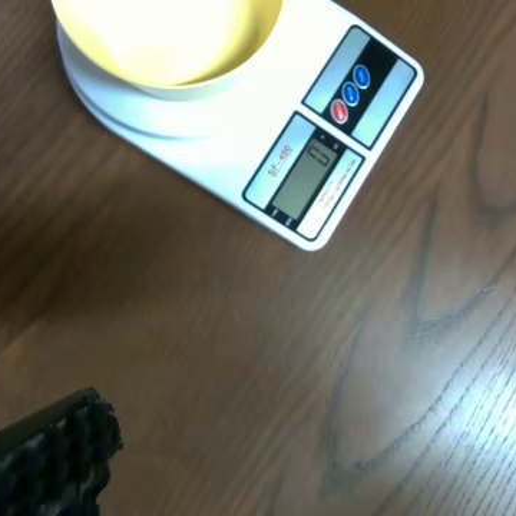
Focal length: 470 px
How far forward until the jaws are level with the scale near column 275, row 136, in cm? 23.1 centimeters
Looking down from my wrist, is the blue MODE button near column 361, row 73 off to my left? No
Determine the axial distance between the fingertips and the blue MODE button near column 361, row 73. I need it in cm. 26.2 centimeters
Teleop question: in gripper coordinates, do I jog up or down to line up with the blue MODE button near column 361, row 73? Up
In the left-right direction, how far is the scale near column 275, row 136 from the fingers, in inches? Left: 1.3 inches
